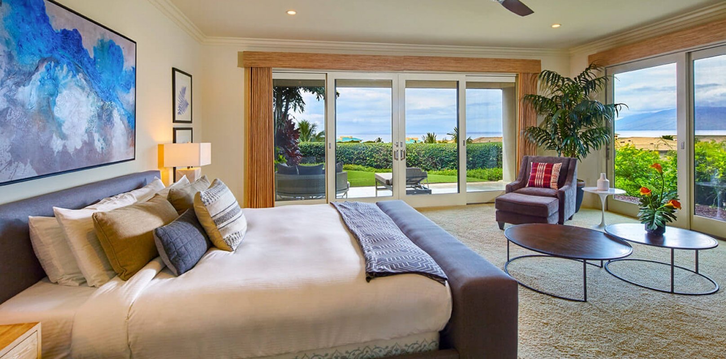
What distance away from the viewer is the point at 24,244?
162 cm

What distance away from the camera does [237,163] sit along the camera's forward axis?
527 cm

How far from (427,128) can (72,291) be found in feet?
16.4

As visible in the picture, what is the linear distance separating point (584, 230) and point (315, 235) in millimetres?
2224

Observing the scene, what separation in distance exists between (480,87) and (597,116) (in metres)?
1.69

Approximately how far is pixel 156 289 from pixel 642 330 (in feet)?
8.47

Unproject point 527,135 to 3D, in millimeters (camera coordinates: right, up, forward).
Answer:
(2548, 686, 5824)

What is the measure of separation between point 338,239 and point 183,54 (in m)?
3.31

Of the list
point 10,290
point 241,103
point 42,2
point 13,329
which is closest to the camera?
point 13,329

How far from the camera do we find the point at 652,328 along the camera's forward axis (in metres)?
2.20

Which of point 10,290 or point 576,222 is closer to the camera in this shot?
point 10,290

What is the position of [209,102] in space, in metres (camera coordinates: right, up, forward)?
(-2.10, 1.05, 5.14)

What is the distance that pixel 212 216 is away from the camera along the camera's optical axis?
6.92 feet

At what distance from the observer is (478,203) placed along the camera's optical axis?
6145 millimetres

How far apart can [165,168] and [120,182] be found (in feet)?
4.05

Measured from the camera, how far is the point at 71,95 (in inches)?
86.5

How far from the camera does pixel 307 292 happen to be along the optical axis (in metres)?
1.58

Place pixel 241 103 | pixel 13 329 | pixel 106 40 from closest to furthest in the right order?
pixel 13 329 < pixel 106 40 < pixel 241 103

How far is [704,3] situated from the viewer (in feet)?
12.9

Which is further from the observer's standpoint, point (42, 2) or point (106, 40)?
point (106, 40)

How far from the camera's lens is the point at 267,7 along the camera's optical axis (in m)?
3.86

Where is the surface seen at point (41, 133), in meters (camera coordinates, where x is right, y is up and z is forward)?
(-1.67, 0.24, 1.96)

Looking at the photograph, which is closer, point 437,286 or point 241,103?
point 437,286
